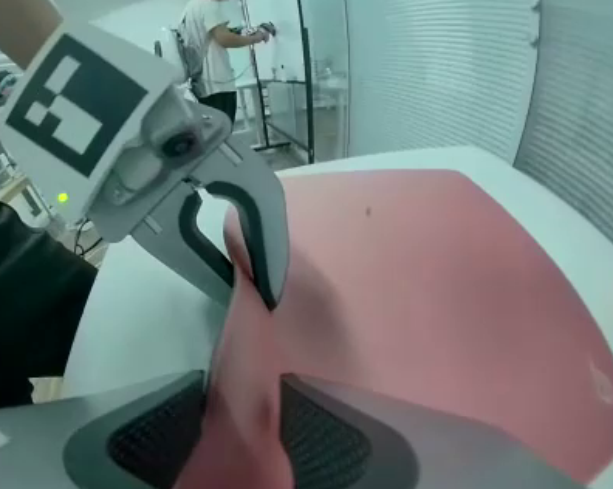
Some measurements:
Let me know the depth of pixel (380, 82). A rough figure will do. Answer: 1.2 m.
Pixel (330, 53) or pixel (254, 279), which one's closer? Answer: Pixel (254, 279).
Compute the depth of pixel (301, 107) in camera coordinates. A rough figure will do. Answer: Its depth is about 2.0 m.
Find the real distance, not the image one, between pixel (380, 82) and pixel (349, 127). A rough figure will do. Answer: It comes to 0.5 m.
